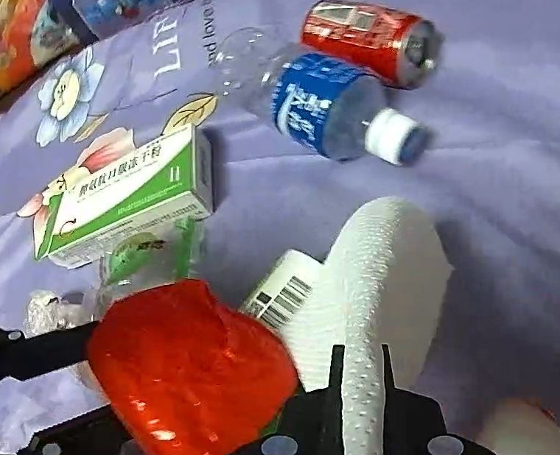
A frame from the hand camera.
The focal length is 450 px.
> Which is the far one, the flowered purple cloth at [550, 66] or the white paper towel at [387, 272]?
the flowered purple cloth
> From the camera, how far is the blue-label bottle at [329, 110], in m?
0.257m
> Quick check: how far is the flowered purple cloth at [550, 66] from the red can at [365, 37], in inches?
5.1in
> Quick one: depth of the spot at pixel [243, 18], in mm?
412mm
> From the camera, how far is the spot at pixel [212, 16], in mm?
421mm
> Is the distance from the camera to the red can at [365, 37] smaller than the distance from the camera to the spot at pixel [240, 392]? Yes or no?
no
